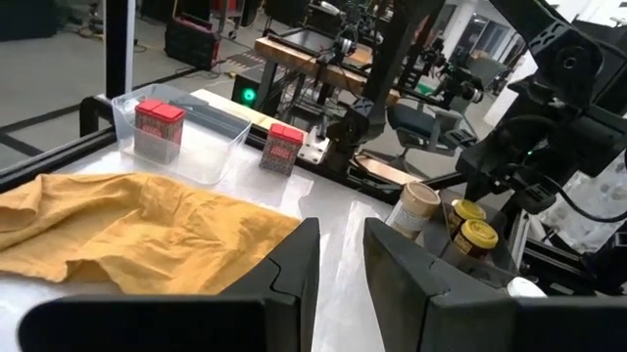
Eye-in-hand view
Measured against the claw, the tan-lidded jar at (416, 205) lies right.
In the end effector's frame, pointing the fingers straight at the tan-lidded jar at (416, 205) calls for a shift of 5.7 in to the right and 5.9 in down.
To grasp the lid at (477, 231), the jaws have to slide right.
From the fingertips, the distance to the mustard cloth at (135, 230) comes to 14.0 in.
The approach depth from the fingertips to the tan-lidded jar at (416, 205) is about 13.8 in.
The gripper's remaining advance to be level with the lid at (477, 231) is 12.1 in.
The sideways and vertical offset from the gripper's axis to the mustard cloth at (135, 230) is 9.0 in to the left and 5.2 in down.
